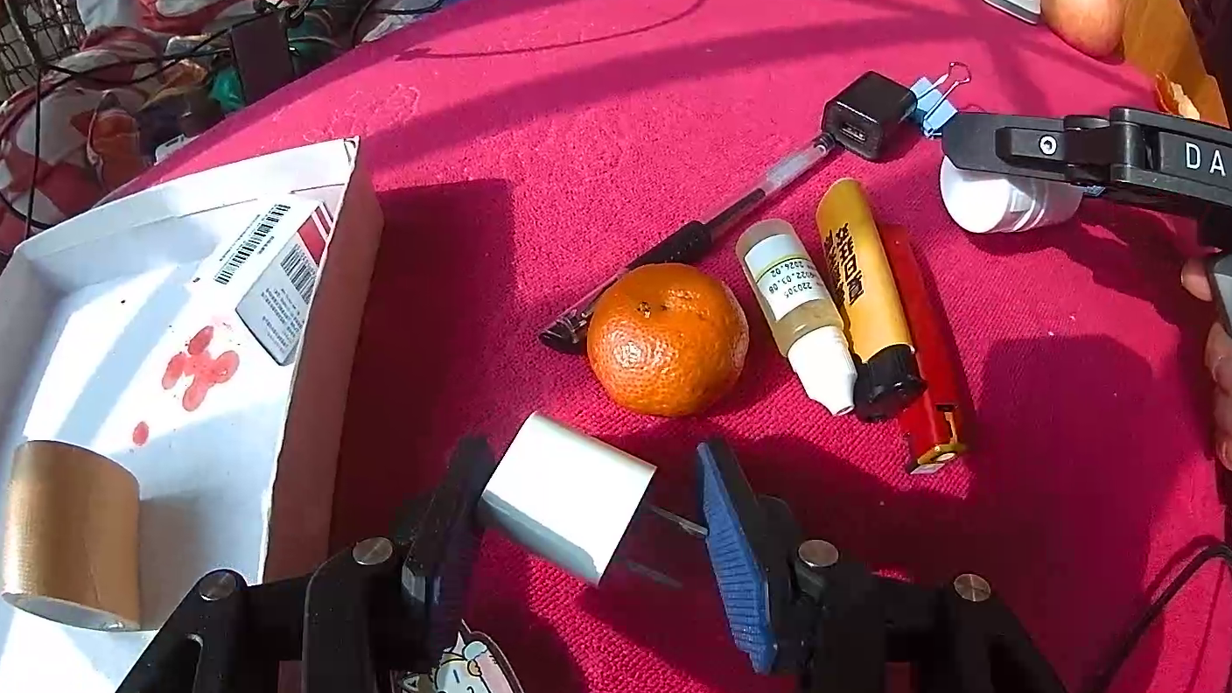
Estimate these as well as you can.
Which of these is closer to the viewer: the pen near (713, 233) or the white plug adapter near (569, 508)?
white plug adapter
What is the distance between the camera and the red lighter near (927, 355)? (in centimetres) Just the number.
12.2
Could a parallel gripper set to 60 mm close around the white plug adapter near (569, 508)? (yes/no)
yes
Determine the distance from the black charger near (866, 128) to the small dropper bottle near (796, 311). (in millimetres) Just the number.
104
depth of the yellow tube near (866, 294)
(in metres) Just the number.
0.132
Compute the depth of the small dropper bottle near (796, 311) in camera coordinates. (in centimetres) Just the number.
13.4
